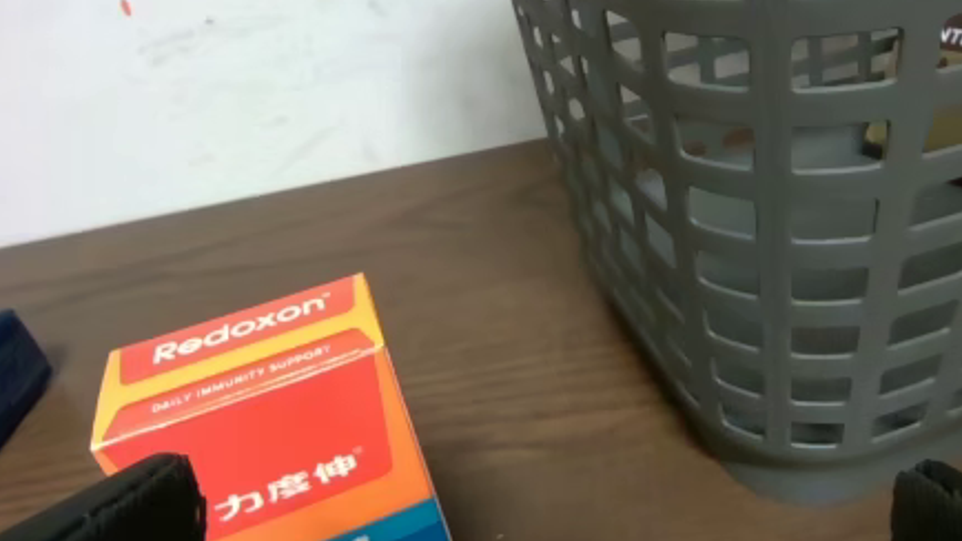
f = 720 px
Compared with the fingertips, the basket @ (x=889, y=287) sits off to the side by 3.8 inches right.
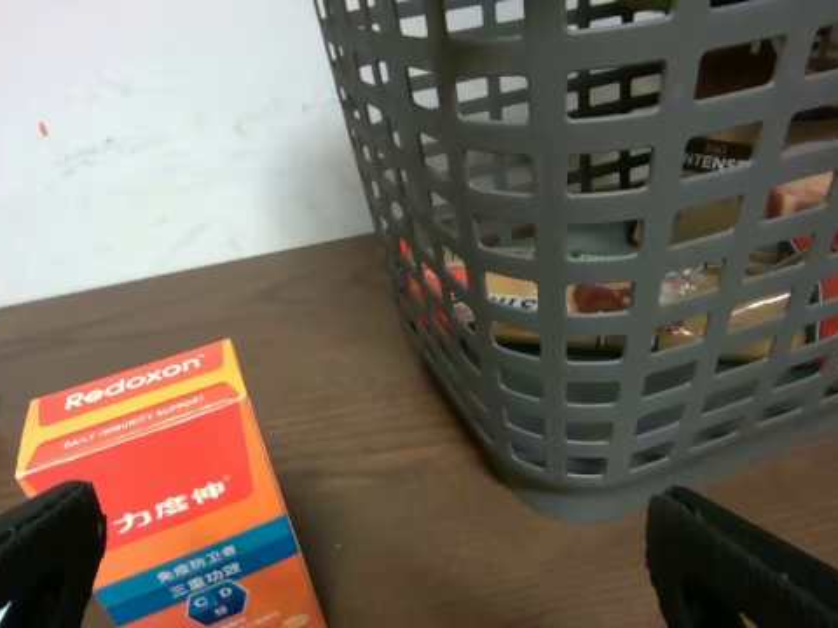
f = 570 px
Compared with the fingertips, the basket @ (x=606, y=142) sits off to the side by 2.5 inches right.
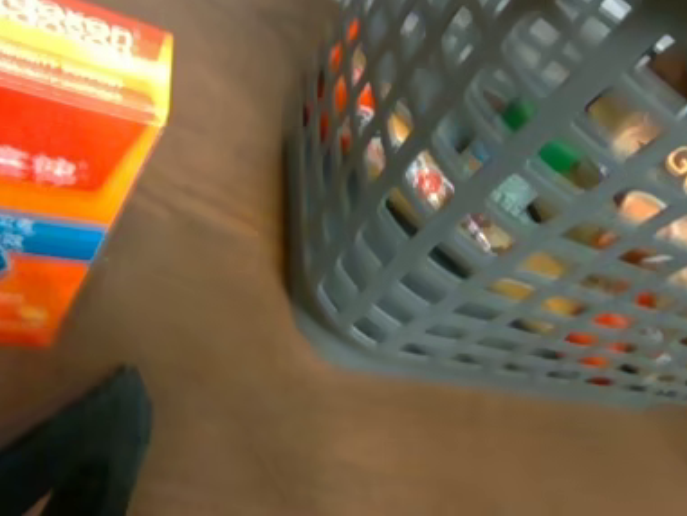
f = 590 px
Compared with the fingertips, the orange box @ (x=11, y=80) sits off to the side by 4.1 inches left.
